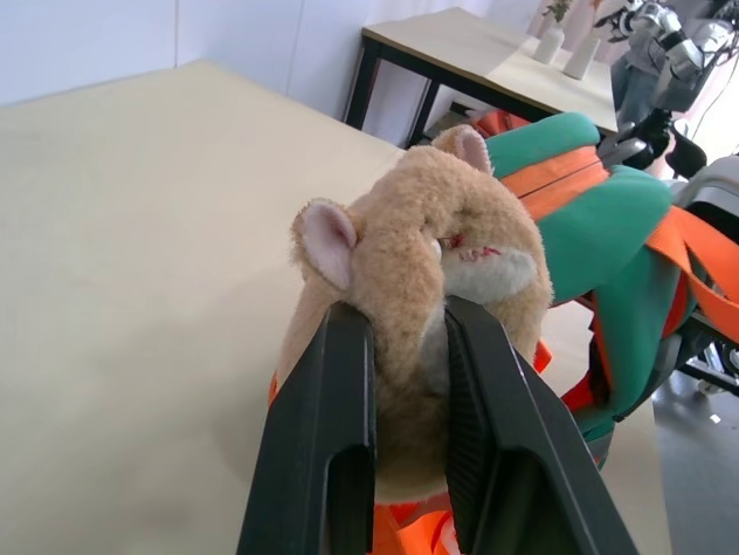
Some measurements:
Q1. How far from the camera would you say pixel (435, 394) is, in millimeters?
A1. 78 millimeters

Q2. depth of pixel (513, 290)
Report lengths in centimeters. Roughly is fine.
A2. 9 centimeters

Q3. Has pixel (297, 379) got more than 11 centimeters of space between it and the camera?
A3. Nope

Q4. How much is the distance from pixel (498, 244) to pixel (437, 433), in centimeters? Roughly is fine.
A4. 4 centimeters

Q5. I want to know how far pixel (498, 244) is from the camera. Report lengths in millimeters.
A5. 95 millimeters

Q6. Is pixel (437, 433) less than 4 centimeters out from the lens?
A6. Nope

